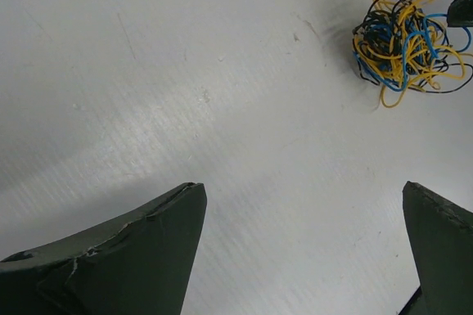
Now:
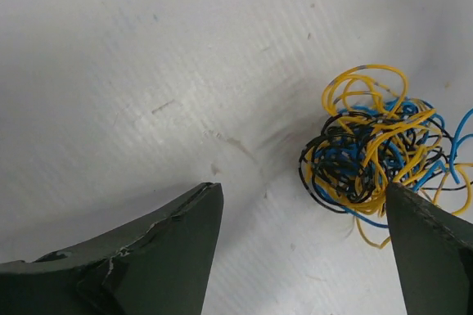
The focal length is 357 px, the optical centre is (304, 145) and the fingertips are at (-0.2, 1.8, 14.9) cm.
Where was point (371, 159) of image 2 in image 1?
[400, 25]
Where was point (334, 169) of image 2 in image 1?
[376, 35]
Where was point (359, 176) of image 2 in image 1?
[392, 37]
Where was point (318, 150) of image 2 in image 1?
[366, 26]
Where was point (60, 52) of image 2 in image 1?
out of view
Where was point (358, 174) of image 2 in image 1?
[391, 37]
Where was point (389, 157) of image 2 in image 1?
[411, 24]
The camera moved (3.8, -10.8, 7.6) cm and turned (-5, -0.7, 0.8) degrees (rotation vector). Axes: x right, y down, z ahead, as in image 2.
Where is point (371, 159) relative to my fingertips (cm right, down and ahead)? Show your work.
Match in image 1: (400, 25)
Lens distortion: small
Without the rotation = (400, 25) rotated by (5, 0.7, -0.8) degrees = (406, -13)
Parallax in y = -13 − 159 = -172 px
Pixels from centre = -13 − 145 = -158 px
Depth = (focal length × move down − pixels from centre × move ahead) ÷ parallax = (357 × (-10.8) − (-158) × 7.6) ÷ (-172) = (-3855.6 − (-1200.8)) ÷ (-172) = -2654.8 ÷ (-172) = 15.4 cm
Right of the camera = (x − centre x) × depth ÷ focal length = (371 − 304) × 15.4 ÷ 357 = 2.9 cm
Down from the camera = (y − centre y) × depth ÷ focal length = (159 − 145) × 15.4 ÷ 357 = 0.6 cm
Offset = (right, down, depth) − fingertips = (2.9, 0.6, 15.4) − (-0.2, 1.8, 14.9) = (3.1, -1.2, 0.5) cm
Between the fingers? maybe
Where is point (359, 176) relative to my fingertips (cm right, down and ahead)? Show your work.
Match in image 1: (392, 37)
Lens distortion: small
Without the rotation = (392, 37) rotated by (5, 0.7, -0.8) degrees = (398, 0)
Parallax in y = 0 − 176 = -176 px
Pixels from centre = 0 − 145 = -145 px
Depth = (focal length × move down − pixels from centre × move ahead) ÷ parallax = (357 × (-10.8) − (-145) × 7.6) ÷ (-176) = (-3855.6 − (-1102)) ÷ (-176) = -2753.6 ÷ (-176) = 15.6 cm
Right of the camera = (x − centre x) × depth ÷ focal length = (359 − 304) × 15.6 ÷ 357 = 2.4 cm
Down from the camera = (y − centre y) × depth ÷ focal length = (176 − 145) × 15.6 ÷ 357 = 1.4 cm
Offset = (right, down, depth) − fingertips = (2.4, 1.4, 15.6) − (-0.2, 1.8, 14.9) = (2.6, -0.4, 0.7) cm
Between the fingers? maybe
